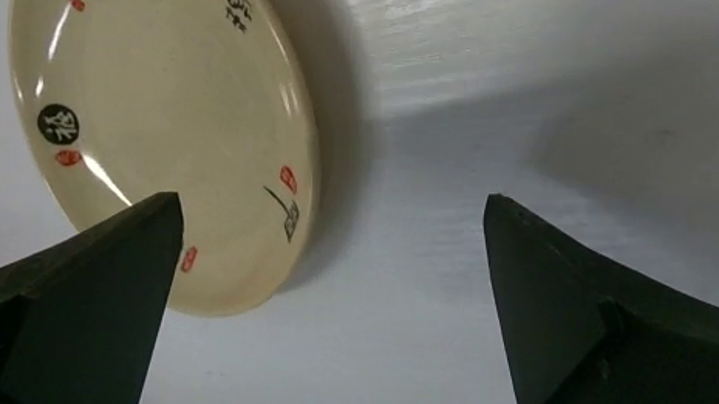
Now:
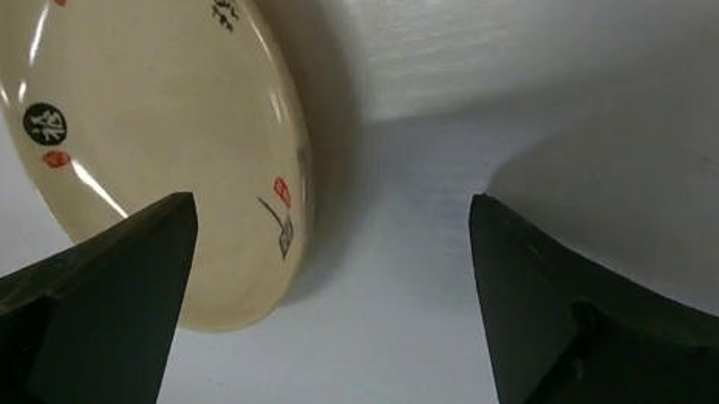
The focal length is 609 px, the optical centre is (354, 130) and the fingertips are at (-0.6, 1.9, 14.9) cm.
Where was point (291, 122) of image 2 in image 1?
[301, 114]
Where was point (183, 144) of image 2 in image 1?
[192, 140]
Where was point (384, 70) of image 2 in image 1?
[386, 63]
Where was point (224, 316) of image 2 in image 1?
[223, 302]
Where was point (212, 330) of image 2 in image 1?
[210, 315]
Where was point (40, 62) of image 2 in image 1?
[57, 64]
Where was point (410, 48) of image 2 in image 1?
[409, 42]
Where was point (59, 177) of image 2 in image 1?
[70, 174]
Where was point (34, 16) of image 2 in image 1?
[53, 21]
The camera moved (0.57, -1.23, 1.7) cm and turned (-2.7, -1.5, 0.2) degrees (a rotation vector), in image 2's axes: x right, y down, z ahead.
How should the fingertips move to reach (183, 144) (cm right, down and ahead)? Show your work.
Match in image 1: (192, 140)
Lens distortion: small
Corrected for the turn = (192, 140) rotated by (2.7, 1.5, -0.2) degrees = (209, 112)
Shift in y = 112 - 144 = -32 px
Pixels from centre = 112 - 130 = -18 px
Depth = (focal length · move down - pixels from centre · move ahead) / shift = (609 · (-1.23) - (-18) · 1.7) / (-32) = (-749.07 - (-30.6)) / (-32) = -718.47 / (-32) = 22.5 cm
Right of the camera = (x - centre x) · depth / focal length = (183 - 354) · 22.5 / 609 = -6.3 cm
Down from the camera = (y - centre y) · depth / focal length = (144 - 130) · 22.5 / 609 = 0.5 cm
Offset = (right, down, depth) - fingertips = (-6.3, 0.5, 22.5) - (-0.6, 1.9, 14.9) = (-5.7, -1.4, 7.6) cm
Between the fingers? no
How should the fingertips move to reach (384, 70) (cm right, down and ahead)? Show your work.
Match in image 1: (386, 63)
Lens distortion: small
Corrected for the turn = (386, 63) rotated by (2.7, 1.5, -0.2) degrees = (402, 33)
Shift in y = 33 - 70 = -37 px
Pixels from centre = 33 - 130 = -97 px
Depth = (focal length · move down - pixels from centre · move ahead) / shift = (609 · (-1.23) - (-97) · 1.7) / (-37) = (-749.07 - (-164.9)) / (-37) = -584.17 / (-37) = 15.8 cm
Right of the camera = (x - centre x) · depth / focal length = (384 - 354) · 15.8 / 609 = 0.8 cm
Down from the camera = (y - centre y) · depth / focal length = (70 - 130) · 15.8 / 609 = -1.6 cm
Offset = (right, down, depth) - fingertips = (0.8, -1.6, 15.8) - (-0.6, 1.9, 14.9) = (1.4, -3.5, 0.9) cm
Between the fingers? no
